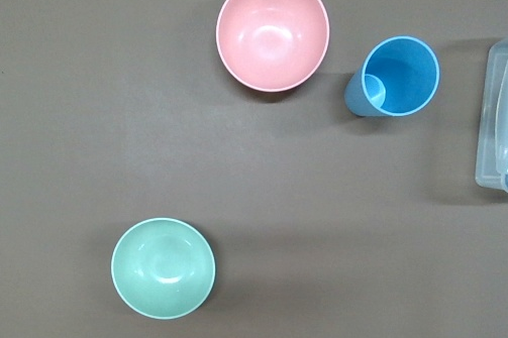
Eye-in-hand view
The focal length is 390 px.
Measured side to side, is the green bowl at column 162, row 259 larger than 7 cm? Yep.
Estimate how far from the lens the pink bowl at column 274, row 21 is. In centimeters, please. Leave out the unit. 49.9
From this vantage point, how far off is the green bowl at column 162, row 259? In centimeters, please. Leave out the unit. 55.8
